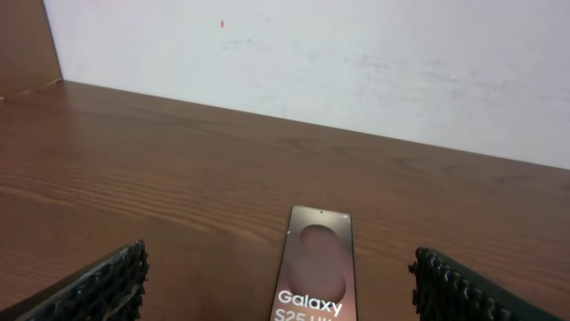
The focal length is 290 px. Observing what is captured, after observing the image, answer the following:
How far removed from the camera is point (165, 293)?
25.5cm

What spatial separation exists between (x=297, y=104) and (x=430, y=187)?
11.85 inches

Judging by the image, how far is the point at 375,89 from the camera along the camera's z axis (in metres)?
0.578

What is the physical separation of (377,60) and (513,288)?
0.414 m

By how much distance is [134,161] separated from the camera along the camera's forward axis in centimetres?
41.2

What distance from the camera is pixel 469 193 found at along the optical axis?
18.64 inches

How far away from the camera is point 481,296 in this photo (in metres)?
0.064

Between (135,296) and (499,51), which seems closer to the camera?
(135,296)

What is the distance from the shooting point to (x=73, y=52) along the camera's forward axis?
0.589 metres

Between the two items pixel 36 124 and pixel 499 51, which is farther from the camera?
pixel 499 51

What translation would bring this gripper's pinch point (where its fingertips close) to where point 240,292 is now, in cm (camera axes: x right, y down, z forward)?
(-4.2, 8.8, 17.2)

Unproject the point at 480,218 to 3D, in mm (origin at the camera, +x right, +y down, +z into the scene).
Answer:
(281, 84, 417)

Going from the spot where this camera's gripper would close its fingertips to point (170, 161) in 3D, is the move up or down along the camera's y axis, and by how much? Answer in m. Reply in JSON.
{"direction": "up", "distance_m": 0.033}

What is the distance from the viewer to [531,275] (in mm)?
336

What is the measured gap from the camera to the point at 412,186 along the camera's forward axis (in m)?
0.466

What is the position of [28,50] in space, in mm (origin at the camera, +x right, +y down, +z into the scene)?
(-479, -204, 530)

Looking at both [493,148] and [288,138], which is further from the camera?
[493,148]

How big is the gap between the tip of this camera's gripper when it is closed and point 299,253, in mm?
231

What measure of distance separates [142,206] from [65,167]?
0.138 m

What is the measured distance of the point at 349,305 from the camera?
26.3 cm

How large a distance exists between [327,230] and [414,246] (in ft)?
0.360

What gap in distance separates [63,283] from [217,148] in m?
0.416

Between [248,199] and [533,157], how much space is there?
640 millimetres

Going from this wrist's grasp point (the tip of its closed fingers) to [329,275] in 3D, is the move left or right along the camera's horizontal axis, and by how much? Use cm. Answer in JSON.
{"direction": "right", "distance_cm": 4.4}

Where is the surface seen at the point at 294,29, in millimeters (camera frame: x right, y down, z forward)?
(13, -243, 534)

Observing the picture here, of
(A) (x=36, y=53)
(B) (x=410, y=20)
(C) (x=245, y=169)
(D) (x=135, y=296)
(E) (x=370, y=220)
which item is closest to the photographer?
(D) (x=135, y=296)

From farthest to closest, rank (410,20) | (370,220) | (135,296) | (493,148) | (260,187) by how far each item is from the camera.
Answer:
(493,148) → (410,20) → (260,187) → (370,220) → (135,296)
